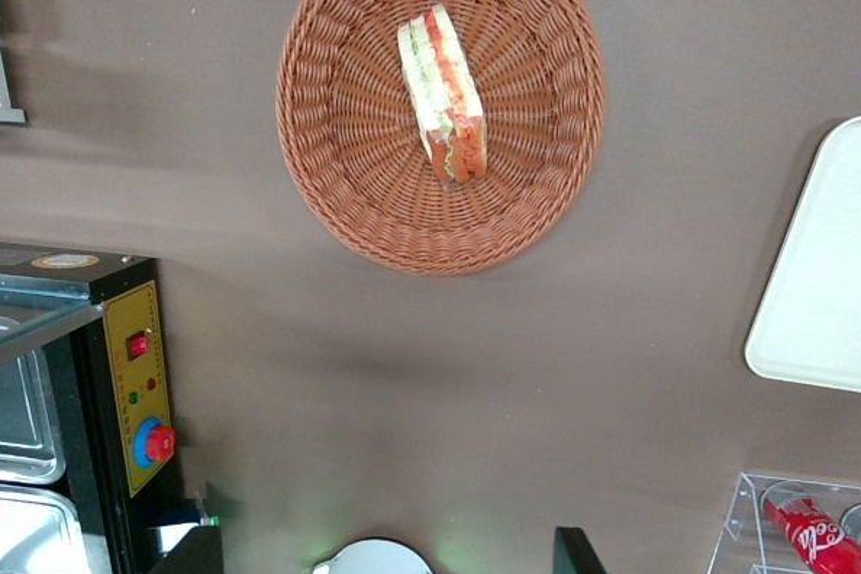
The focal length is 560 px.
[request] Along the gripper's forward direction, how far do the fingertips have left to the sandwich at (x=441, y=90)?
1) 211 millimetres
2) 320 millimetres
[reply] 2
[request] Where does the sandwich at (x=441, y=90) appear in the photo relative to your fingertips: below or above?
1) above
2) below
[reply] 1
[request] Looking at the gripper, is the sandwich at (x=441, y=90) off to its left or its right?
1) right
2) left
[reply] 1
